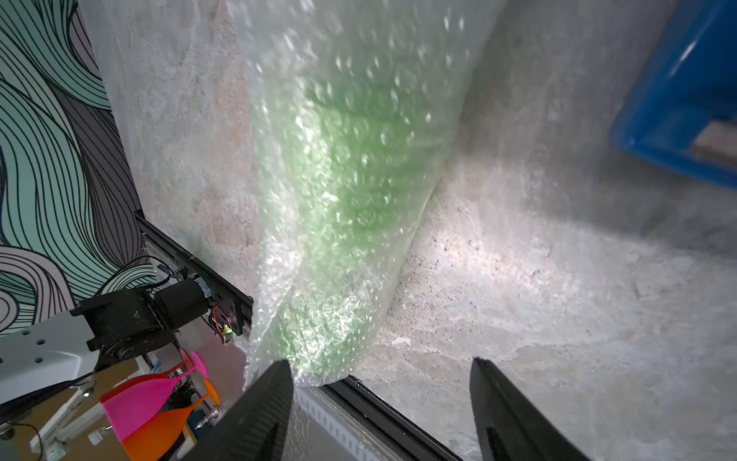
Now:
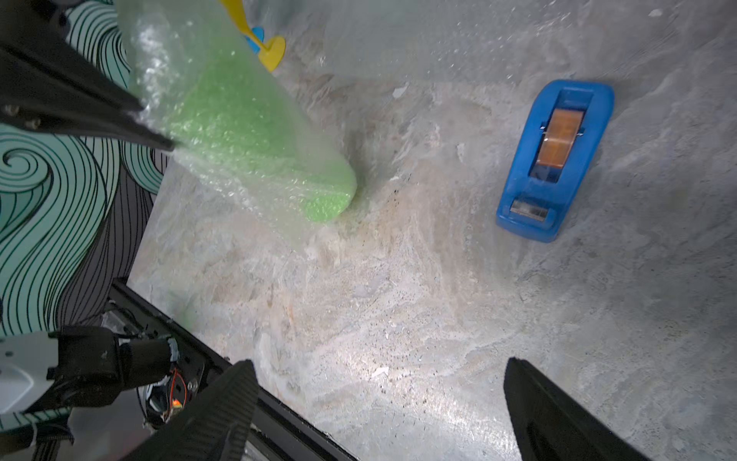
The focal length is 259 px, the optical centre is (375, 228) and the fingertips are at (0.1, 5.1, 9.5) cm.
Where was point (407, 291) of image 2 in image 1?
[425, 256]
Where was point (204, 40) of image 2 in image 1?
out of view
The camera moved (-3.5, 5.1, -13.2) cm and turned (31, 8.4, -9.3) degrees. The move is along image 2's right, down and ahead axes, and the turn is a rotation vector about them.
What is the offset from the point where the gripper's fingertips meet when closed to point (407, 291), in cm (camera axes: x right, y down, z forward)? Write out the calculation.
In image 1: (425, 256)
Lens distortion: small
With the camera's turn undone = (425, 256) rotated by (-31, -8.4, 9.3) degrees = (373, 429)
Shift in y = 429 - 291 = 138 px
Pixels from centre = 429 - 228 = 201 px
Depth = (focal length * move down - pixels from centre * move ahead) / shift = (259 * 5.1 - 201 * (-13.2)) / 138 = (1320.9 - (-2653.2)) / 138 = 3974.1 / 138 = 28.8 cm
Right of the camera ≈ 3.6 cm
Down from the camera ≈ 6.6 cm
Offset = (right, down, depth) - fingertips = (3.6, 6.6, 28.8) - (0.1, 5.1, 9.5) = (3.5, 1.5, 19.3) cm
Between the fingers? no
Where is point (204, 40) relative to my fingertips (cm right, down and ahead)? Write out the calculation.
In image 1: out of view, so can't triangulate
Depth by eye ≈ 14.2 cm
Right of the camera ≈ -9.4 cm
Down from the camera ≈ -9.6 cm
Offset = (right, down, depth) - fingertips = (-9.4, -9.6, 14.2) - (0.1, 5.1, 9.5) = (-9.5, -14.7, 4.7) cm
Between the fingers? no
